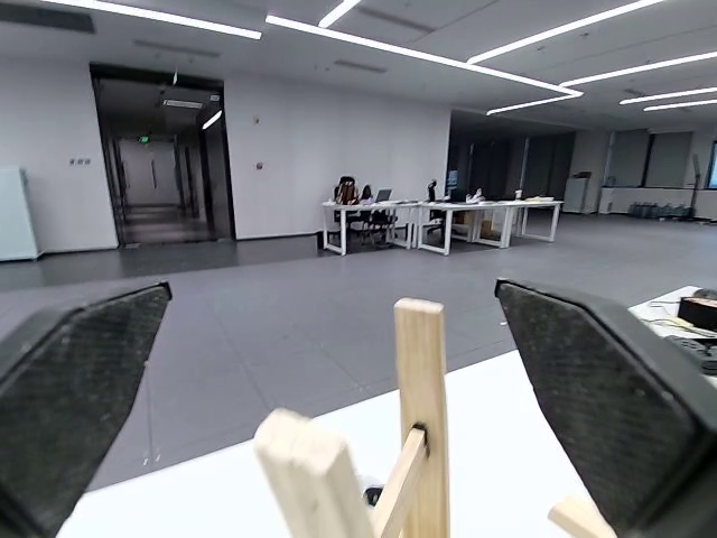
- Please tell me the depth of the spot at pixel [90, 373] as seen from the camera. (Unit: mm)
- 67 millimeters.
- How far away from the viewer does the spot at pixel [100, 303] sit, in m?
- 0.071 meters.
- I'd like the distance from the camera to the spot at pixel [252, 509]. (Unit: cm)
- 35.1 centimeters.
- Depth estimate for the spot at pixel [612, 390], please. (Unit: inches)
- 2.3 inches.
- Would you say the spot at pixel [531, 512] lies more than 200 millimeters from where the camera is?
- Yes.
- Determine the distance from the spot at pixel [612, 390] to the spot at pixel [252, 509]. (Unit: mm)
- 393 millimeters.
